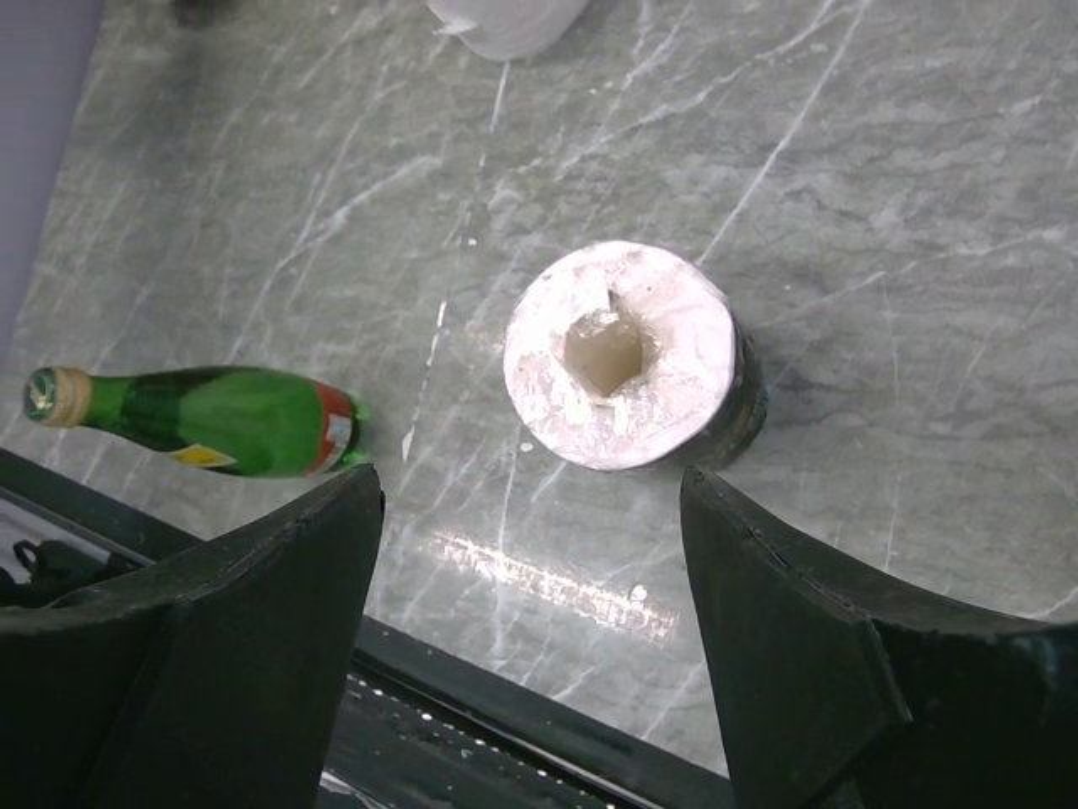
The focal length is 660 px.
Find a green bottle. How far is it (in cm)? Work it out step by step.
Position in the image: (201, 418)
Edges: (23, 411), (361, 426)
Span in pixels = sqrt((361 - 23)^2 + (426 - 411)^2) = 338 px
Physical span: about 18.9 cm
Distance = focal length * physical span / span in pixels = 660 * 18.9 / 338 = 36.9 cm
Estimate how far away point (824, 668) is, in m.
0.070
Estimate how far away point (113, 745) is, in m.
0.063
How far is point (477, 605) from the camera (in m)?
0.399
